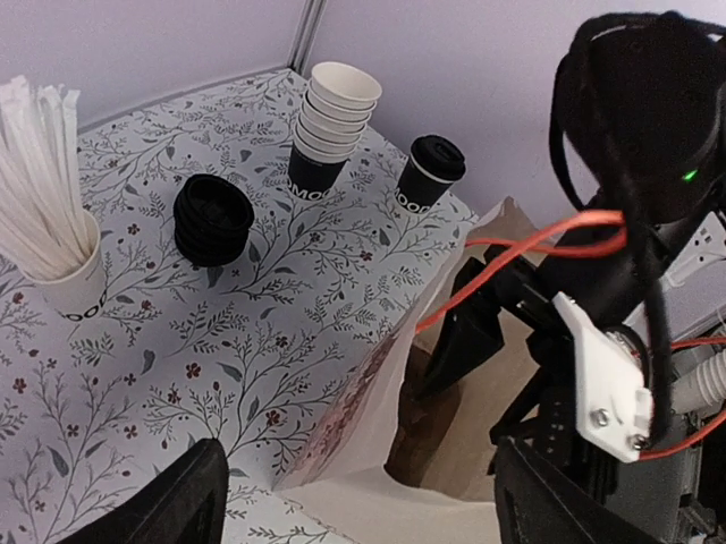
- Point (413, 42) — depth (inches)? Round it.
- 25 in
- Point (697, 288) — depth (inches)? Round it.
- 20 in
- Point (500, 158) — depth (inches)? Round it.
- 26 in
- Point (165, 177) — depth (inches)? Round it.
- 19 in
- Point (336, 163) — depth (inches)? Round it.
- 19 in
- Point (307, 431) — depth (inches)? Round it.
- 15 in
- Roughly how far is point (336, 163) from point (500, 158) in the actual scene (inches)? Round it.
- 14 in
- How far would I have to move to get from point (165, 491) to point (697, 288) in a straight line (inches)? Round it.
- 32 in
